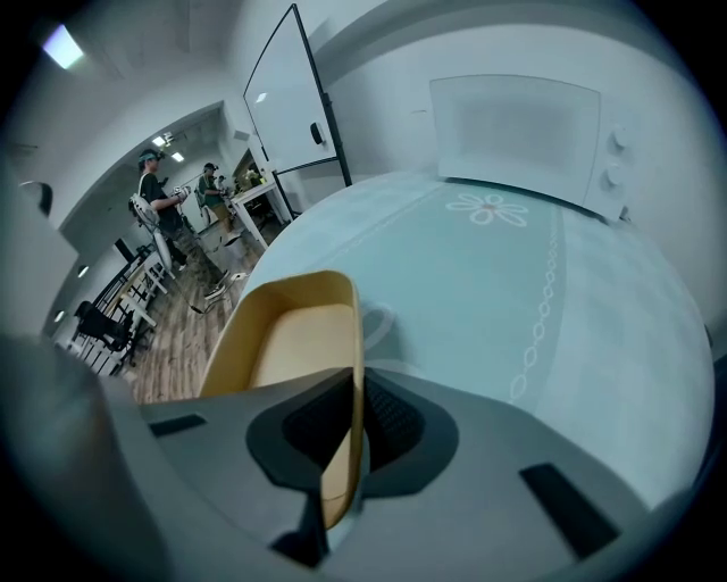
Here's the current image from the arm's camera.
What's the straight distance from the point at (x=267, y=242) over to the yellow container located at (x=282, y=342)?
Straight line: 102.0 inches.
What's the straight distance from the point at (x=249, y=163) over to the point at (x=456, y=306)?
Straight line: 162.4 inches.
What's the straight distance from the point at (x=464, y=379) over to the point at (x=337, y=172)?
Straight line: 60.0 inches.
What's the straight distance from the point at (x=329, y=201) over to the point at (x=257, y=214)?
Straight line: 120.6 inches.
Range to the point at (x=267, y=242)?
89.7 inches or so.
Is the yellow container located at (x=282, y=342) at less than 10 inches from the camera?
Yes
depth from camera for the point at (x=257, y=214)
Looks like 105.8 inches.
